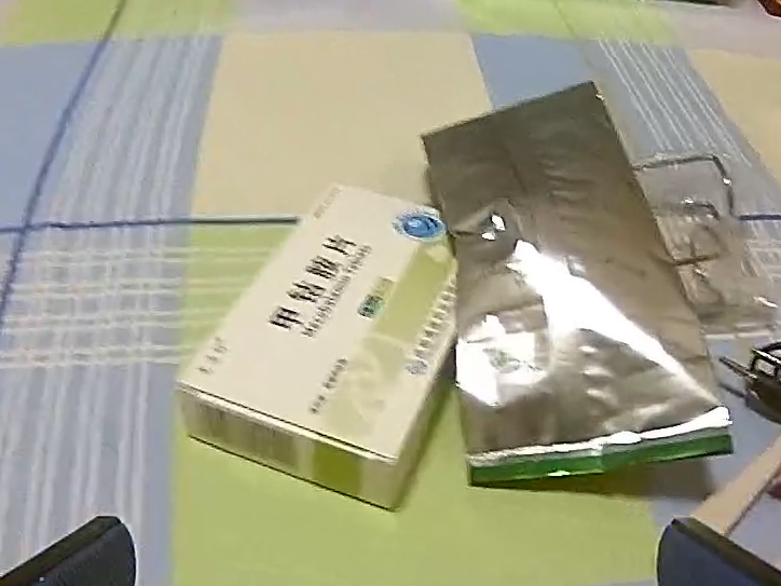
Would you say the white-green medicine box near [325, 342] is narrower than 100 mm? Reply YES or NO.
YES
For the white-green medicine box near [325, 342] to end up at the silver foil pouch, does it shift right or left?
Right
